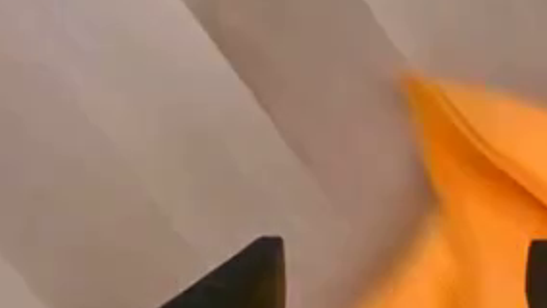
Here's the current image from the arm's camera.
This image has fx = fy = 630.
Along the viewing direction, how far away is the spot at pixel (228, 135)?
about 20.7 centimeters
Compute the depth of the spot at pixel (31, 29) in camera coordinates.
about 20.6 centimeters
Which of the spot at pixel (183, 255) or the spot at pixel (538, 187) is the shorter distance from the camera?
the spot at pixel (538, 187)
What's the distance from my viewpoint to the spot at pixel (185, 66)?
about 20.6 centimeters
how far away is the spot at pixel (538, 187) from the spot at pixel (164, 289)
about 12.4 centimeters
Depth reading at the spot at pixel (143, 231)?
about 21.0 centimeters
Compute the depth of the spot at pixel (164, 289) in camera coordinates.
about 21.1 centimeters
